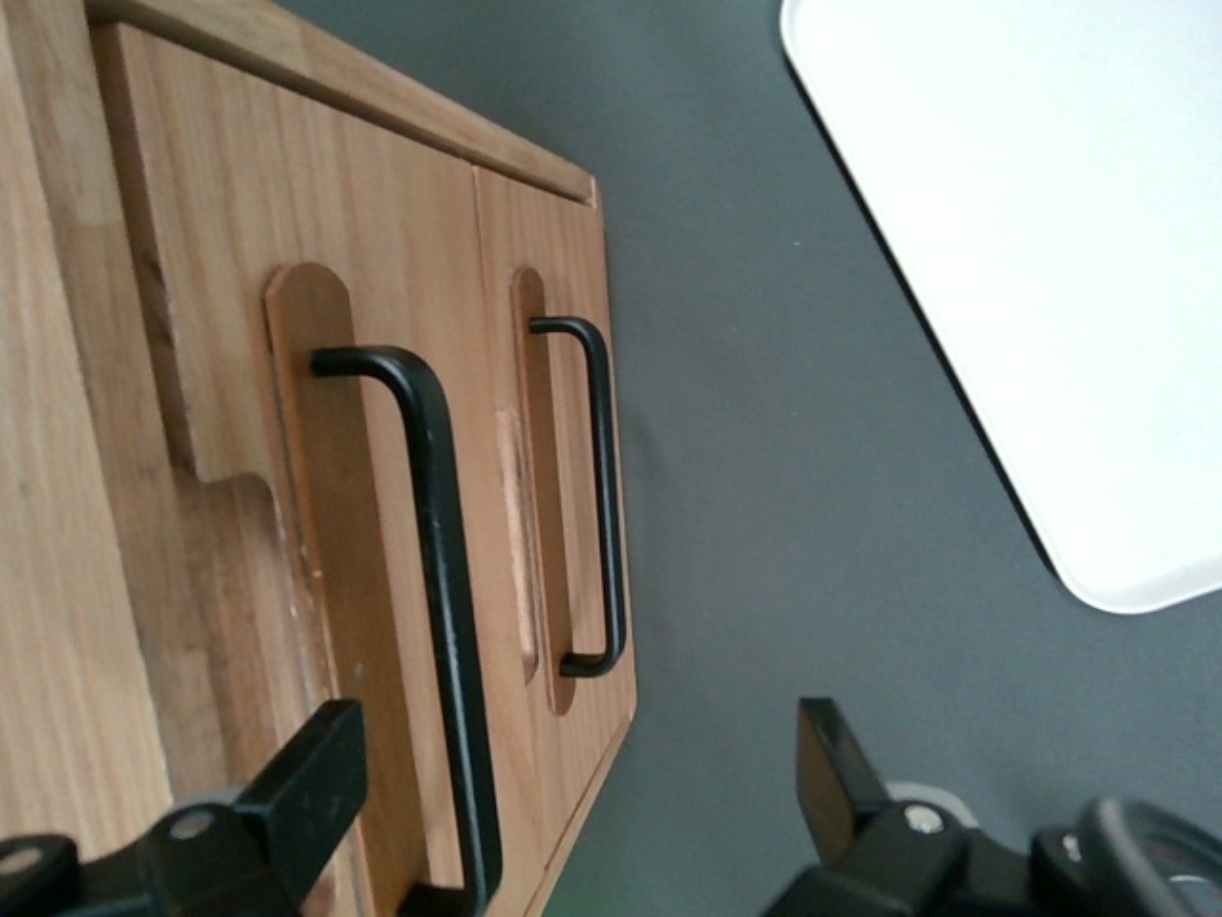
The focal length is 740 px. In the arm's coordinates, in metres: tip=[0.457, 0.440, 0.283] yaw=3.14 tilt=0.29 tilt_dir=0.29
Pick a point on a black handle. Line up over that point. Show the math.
Black handle: pixel (401, 371)
Spot straight below the gripper: (745, 443)
Gap right in the image ≈ -0.049 m
Gap up in the image ≈ 0.069 m
Image right, in the arm's axes = (cos(yaw), sin(yaw)) = (cos(3.14), sin(3.14)) = (-1.000, 0.002)
Image up, in the arm's axes = (-sin(yaw), cos(yaw)) = (-0.002, -1.000)
Move = gap right × image right + gap up × image up = -0.049 × (-1.000, 0.002) + 0.069 × (-0.002, -1.000) = (0.049, -0.069) m
New position = tip + move = (0.457, 0.440) + (0.049, -0.069) = (0.506, 0.371) m
Length of the move = √(0.049² + (-0.069)²) = 0.085 m
Lined up to begin with (within 0.02 m)? 0.085 ≥ 0.02, so no
